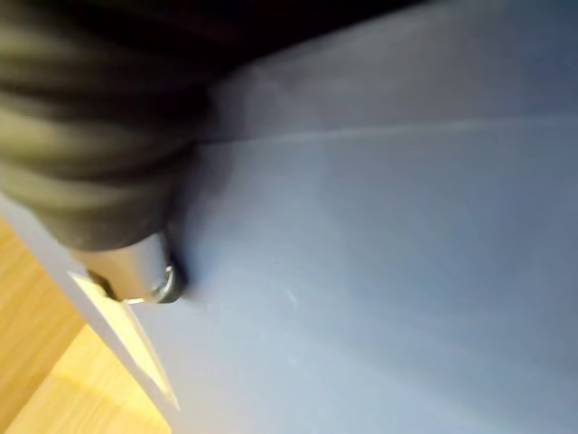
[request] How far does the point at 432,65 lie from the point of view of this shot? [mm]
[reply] I'd say 88 millimetres.
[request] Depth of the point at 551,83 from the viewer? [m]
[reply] Its depth is about 0.077 metres.
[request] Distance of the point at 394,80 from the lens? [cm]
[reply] 9.5 centimetres, roughly.
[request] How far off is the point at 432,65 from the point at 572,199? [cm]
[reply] Somewhere around 6.6 centimetres.
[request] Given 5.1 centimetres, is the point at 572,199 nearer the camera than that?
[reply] no
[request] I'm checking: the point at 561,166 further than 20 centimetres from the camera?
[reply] no
